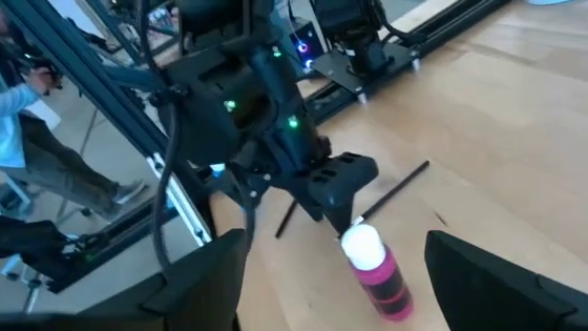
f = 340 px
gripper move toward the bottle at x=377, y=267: 4.0 cm right, then 8.5 cm down, then 11.3 cm forward.
